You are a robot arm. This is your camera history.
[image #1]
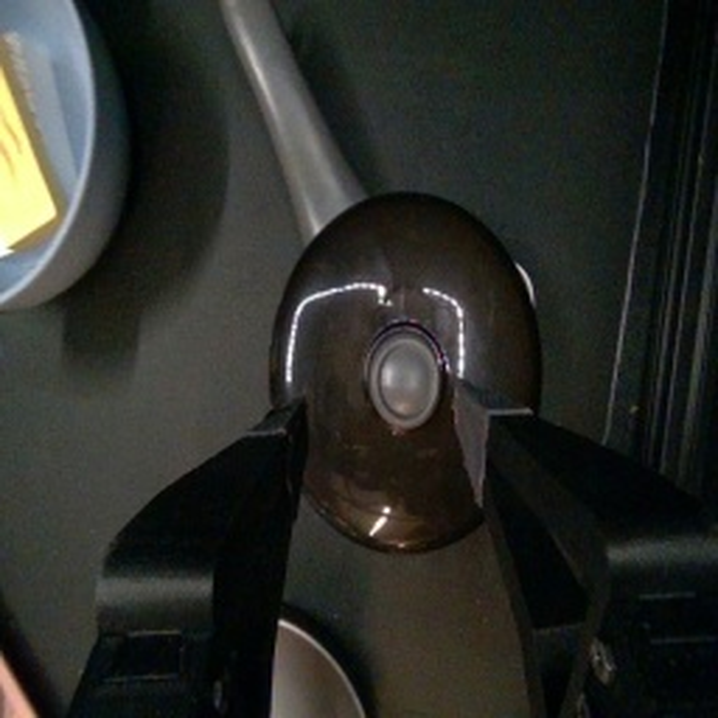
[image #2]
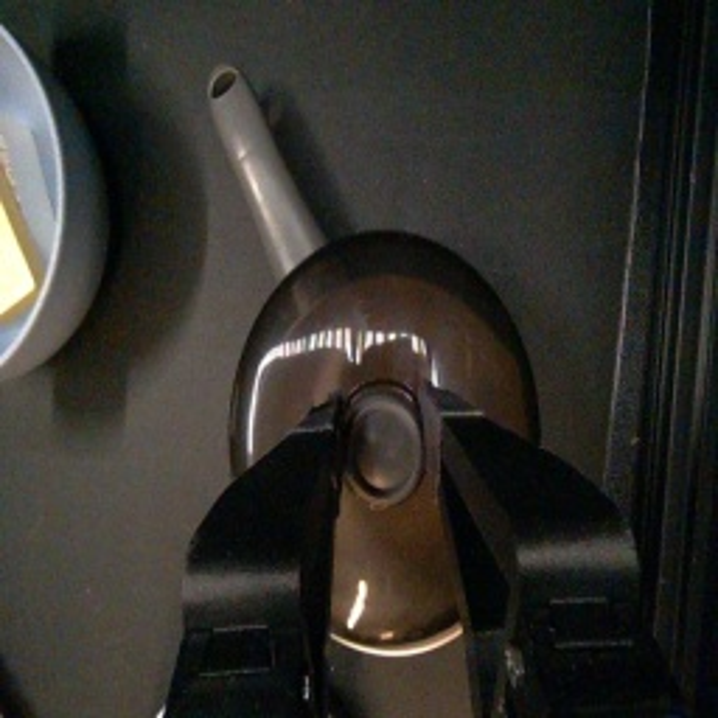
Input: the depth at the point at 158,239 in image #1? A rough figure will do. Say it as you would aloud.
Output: Twenty-three centimetres.
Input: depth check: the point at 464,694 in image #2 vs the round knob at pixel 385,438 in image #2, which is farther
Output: The point at 464,694 in image #2.
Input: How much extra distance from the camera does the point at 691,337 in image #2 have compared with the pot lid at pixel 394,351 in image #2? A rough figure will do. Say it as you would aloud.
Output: Three centimetres.
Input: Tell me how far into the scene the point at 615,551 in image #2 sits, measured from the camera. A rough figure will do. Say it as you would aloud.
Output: Seven centimetres.
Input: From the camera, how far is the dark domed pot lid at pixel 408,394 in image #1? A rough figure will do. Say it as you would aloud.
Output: Seventeen centimetres.
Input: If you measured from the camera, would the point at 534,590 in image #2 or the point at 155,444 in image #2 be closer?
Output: The point at 534,590 in image #2.
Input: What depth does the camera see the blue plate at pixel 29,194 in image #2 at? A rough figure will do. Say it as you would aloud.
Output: Twenty-one centimetres.
